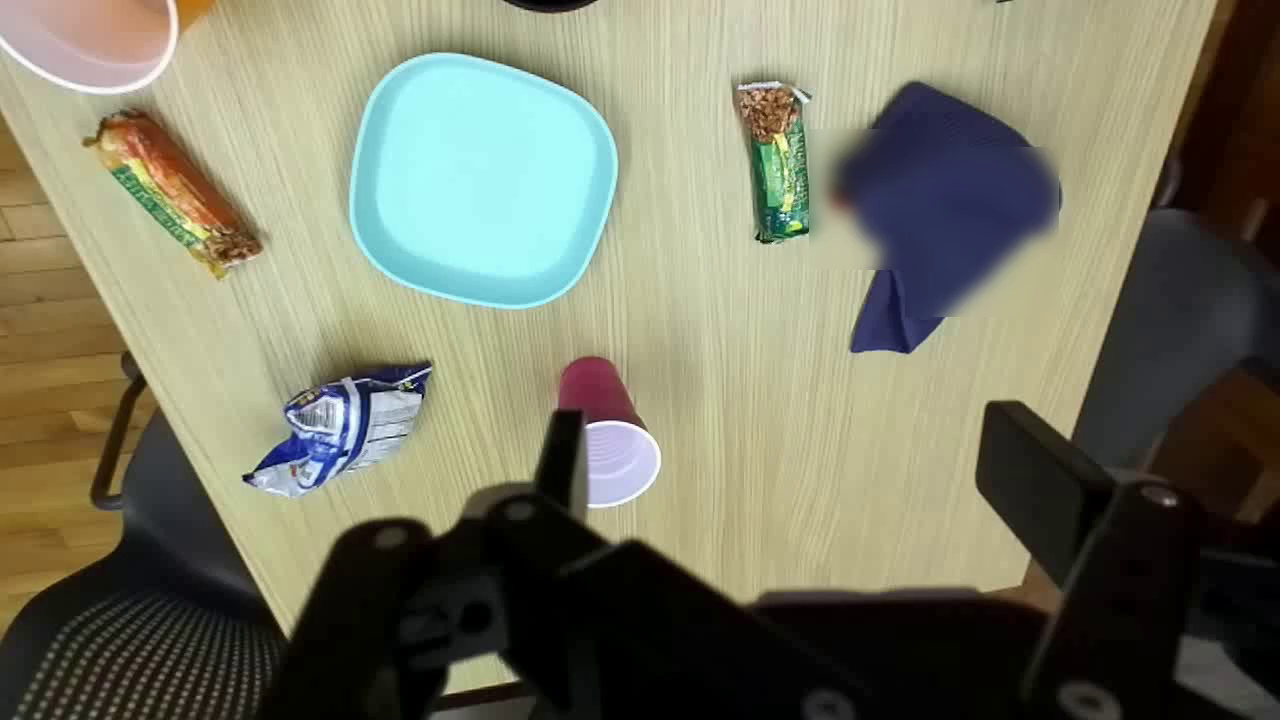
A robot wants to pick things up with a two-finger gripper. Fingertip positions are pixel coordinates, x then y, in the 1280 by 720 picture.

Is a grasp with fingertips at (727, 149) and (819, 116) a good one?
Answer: Yes

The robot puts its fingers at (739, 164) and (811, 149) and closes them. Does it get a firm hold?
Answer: Yes

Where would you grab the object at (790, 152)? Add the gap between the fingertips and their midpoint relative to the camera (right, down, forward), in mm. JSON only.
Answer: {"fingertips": [[739, 170], [813, 149]], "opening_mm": 62, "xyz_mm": [106, -156, 594]}

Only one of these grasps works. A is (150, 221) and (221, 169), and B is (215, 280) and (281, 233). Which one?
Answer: A

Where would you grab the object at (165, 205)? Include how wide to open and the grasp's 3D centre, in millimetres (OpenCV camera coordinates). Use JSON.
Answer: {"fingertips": [[144, 227], [230, 165]], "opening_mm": 83, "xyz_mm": [-334, -113, 531]}

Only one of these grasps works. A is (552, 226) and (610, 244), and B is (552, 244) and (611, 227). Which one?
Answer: A

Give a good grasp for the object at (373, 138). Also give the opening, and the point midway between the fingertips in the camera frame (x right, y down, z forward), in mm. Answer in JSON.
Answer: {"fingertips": [[569, 209], [610, 222]], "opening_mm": 35, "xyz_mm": [-46, -110, 591]}

